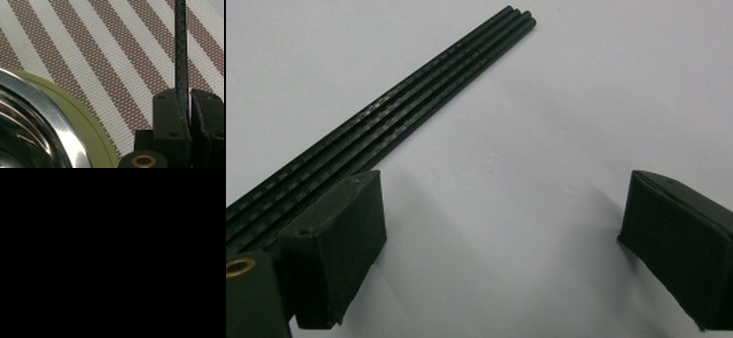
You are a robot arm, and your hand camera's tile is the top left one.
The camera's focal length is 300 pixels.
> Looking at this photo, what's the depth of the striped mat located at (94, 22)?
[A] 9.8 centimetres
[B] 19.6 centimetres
[B] 19.6 centimetres
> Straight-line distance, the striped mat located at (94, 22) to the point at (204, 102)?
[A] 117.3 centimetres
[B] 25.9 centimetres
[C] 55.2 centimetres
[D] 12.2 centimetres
[D] 12.2 centimetres
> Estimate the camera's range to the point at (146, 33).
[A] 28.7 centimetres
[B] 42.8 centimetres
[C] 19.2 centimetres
[C] 19.2 centimetres
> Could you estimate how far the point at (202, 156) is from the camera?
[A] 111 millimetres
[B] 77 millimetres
[B] 77 millimetres
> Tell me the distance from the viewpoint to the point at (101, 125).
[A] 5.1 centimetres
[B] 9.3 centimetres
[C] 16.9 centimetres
[C] 16.9 centimetres
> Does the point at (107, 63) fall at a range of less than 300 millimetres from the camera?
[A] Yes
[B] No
[A] Yes
